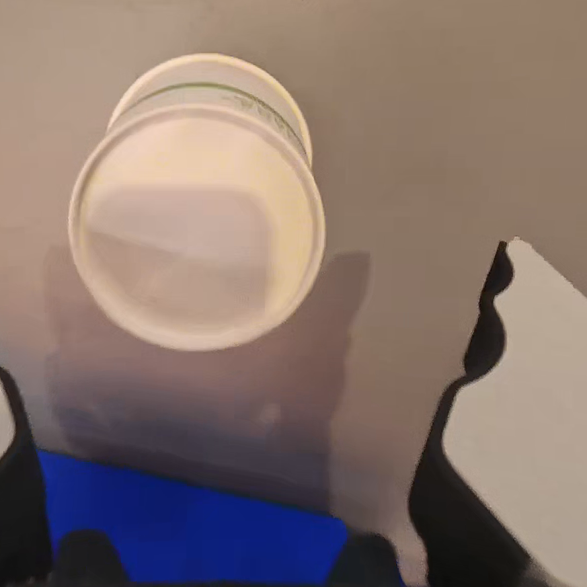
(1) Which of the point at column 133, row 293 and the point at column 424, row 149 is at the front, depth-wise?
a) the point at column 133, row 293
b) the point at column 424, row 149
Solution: a
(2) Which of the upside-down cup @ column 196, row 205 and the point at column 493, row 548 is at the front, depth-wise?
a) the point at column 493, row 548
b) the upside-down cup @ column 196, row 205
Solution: a
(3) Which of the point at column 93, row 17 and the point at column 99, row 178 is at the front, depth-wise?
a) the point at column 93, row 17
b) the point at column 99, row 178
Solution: b
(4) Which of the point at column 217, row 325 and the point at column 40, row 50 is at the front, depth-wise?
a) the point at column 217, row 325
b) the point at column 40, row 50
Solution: a
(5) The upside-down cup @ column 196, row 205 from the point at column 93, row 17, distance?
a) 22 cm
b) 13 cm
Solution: b
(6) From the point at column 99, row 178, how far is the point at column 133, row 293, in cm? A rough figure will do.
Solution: 3 cm.
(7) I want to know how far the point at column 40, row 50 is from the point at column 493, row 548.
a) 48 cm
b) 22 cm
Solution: b
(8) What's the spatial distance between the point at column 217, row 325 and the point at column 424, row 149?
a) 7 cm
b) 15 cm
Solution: b
